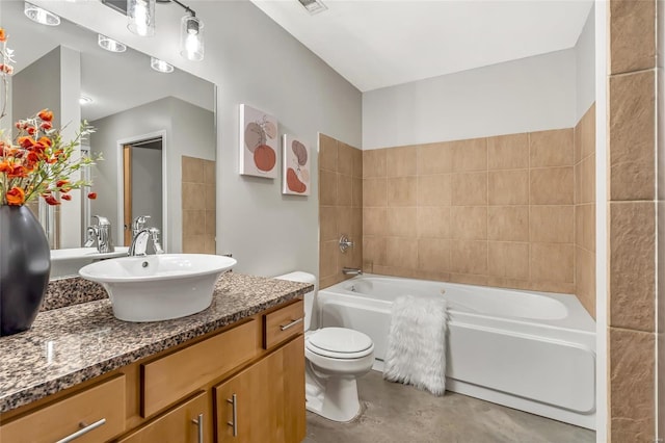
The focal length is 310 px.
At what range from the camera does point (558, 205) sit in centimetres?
257

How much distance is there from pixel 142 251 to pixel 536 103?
3.06 m

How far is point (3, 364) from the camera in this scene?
2.23 feet

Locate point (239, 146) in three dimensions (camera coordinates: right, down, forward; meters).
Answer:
(-0.56, -0.46, 1.90)

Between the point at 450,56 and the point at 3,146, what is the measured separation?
289 cm

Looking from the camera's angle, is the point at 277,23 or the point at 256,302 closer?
the point at 256,302

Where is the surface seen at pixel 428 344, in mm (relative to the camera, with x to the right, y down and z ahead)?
(647, 828, 2115)

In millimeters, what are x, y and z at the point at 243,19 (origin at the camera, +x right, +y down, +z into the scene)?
(-551, -1252, 1948)

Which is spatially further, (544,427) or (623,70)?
(544,427)

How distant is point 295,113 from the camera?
2422 mm

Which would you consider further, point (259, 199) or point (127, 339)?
point (259, 199)

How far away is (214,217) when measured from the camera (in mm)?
1762

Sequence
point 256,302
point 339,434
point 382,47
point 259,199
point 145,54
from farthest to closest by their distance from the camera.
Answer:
point 382,47 > point 259,199 > point 339,434 > point 145,54 > point 256,302

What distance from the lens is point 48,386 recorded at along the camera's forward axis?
1.98 feet

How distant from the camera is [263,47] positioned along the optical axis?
2.12m

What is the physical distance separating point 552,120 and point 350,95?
71.0 inches

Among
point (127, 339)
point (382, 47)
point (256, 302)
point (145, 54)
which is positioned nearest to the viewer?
point (127, 339)

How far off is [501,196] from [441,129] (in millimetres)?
842

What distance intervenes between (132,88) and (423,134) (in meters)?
2.50

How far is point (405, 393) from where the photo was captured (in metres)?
2.11

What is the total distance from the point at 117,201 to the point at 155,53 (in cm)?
74

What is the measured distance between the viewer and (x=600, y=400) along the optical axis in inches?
27.3

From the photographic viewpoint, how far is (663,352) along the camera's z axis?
1.93 feet
